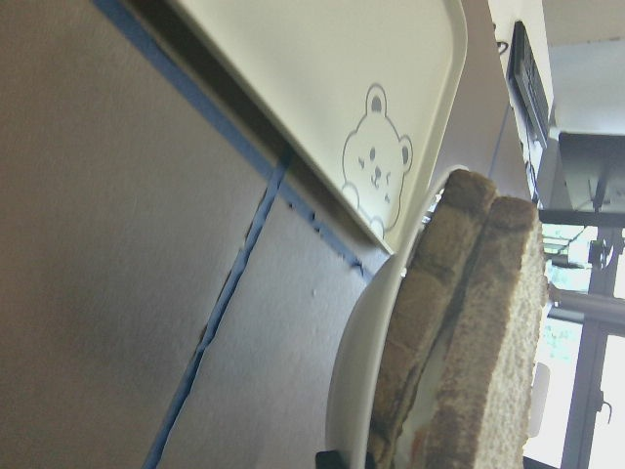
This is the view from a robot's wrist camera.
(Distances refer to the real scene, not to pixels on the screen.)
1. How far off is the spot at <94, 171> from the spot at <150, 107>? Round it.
About 4 cm
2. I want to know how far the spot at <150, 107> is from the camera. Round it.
About 20 cm
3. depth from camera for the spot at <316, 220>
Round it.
About 31 cm
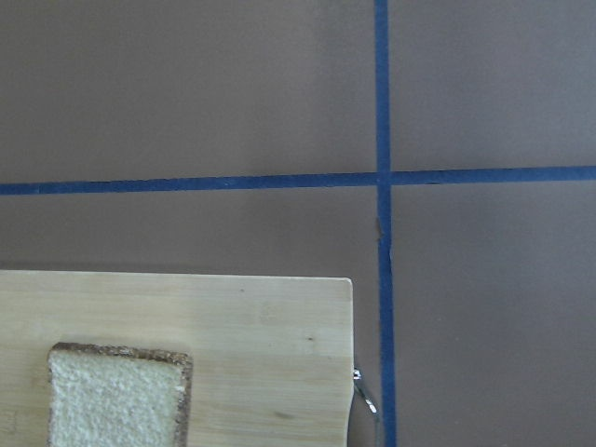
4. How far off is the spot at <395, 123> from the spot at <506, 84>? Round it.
About 9 cm
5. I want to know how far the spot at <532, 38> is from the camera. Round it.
About 32 cm
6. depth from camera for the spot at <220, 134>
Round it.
About 35 cm
